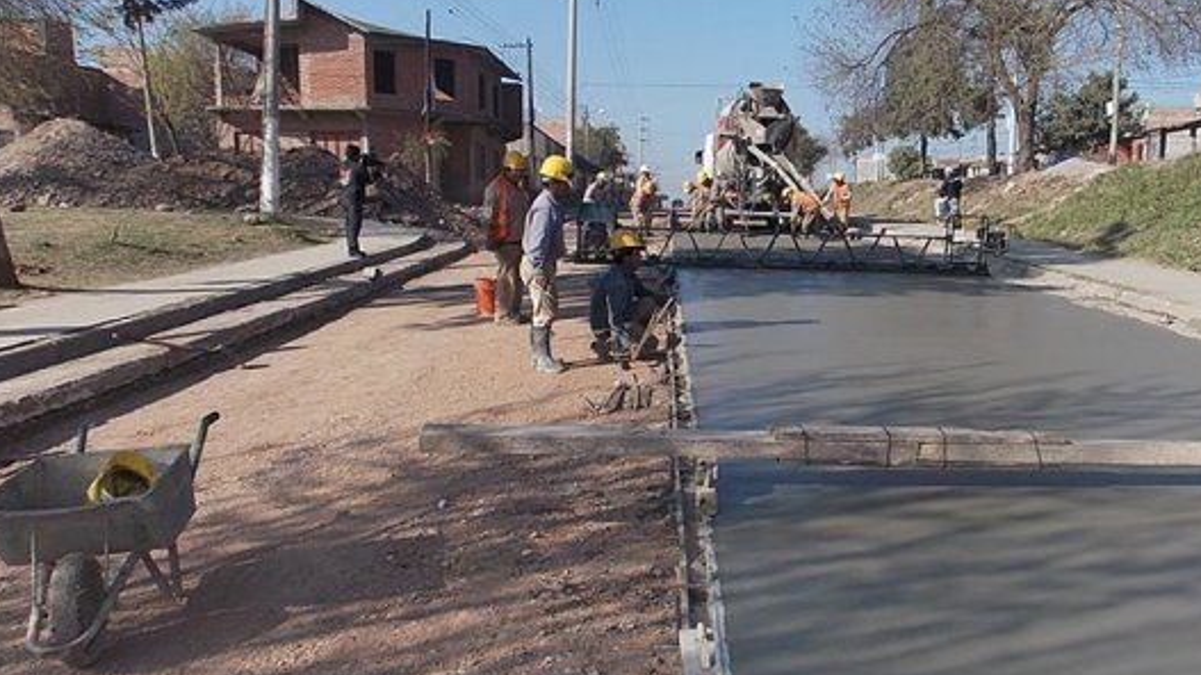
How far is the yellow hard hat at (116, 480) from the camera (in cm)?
364.5
